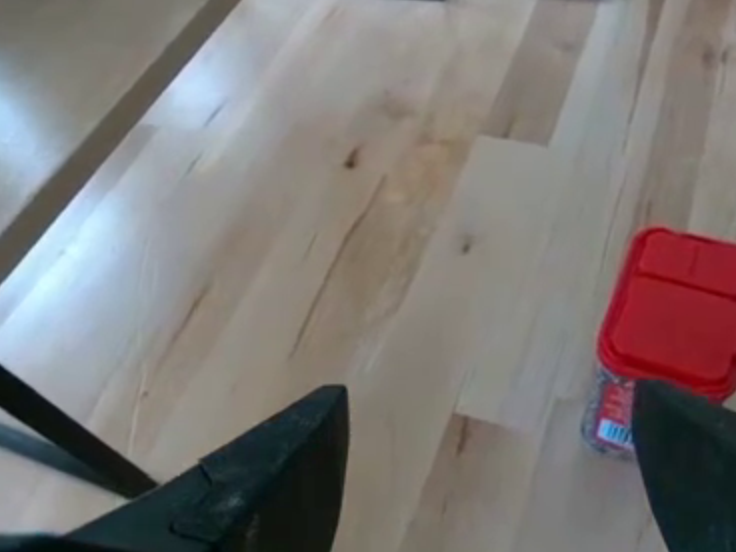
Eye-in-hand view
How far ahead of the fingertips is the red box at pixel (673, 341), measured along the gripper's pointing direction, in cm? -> Around 10.3 centimeters to go.
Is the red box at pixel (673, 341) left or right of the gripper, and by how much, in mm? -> 73 millimeters to the right.
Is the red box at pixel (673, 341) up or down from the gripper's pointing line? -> It's down in the gripper's frame.
